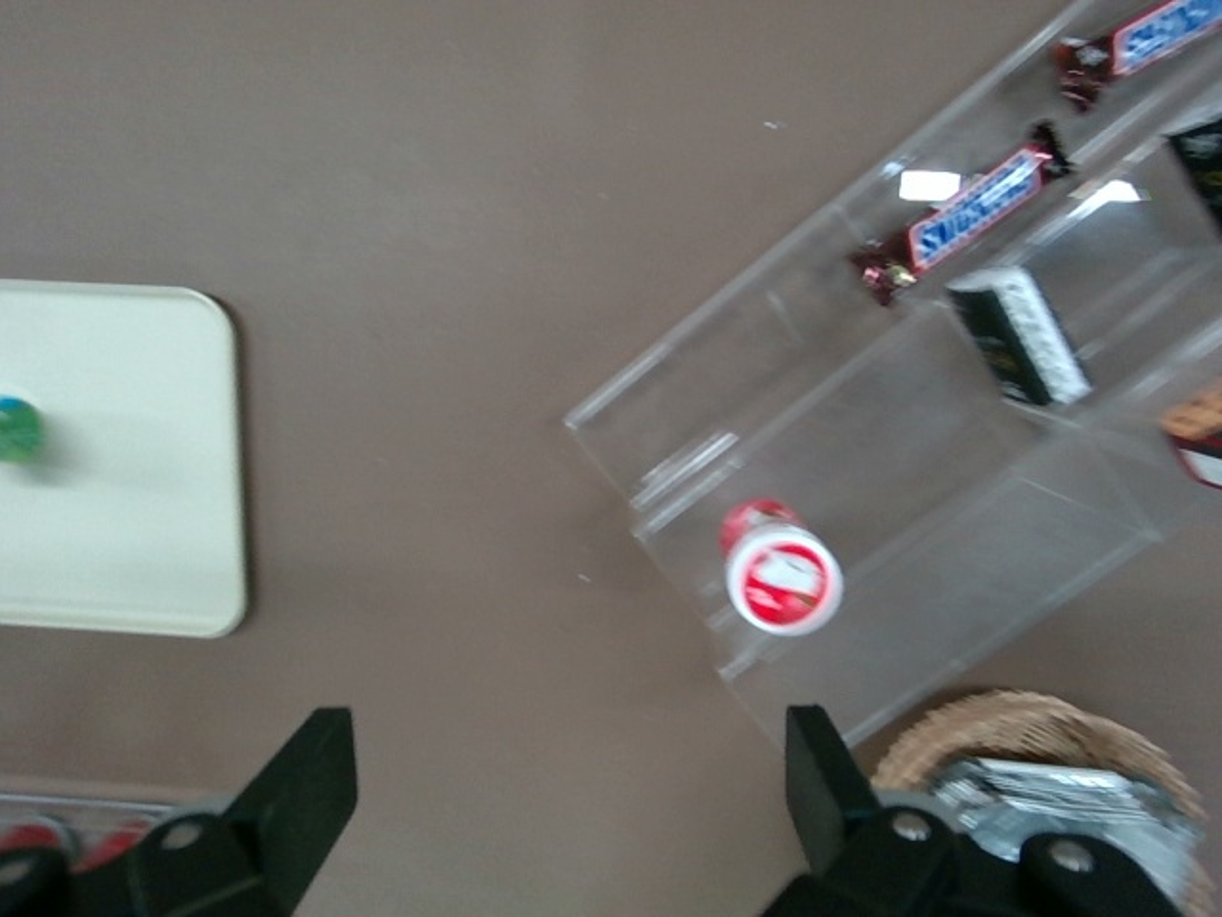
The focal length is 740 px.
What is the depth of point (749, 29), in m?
0.488
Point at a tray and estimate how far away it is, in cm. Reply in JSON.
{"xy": [136, 497], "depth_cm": 56.1}
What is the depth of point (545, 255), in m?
0.519
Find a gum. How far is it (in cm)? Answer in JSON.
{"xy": [16, 428], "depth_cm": 53.6}
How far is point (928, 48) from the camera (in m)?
0.484
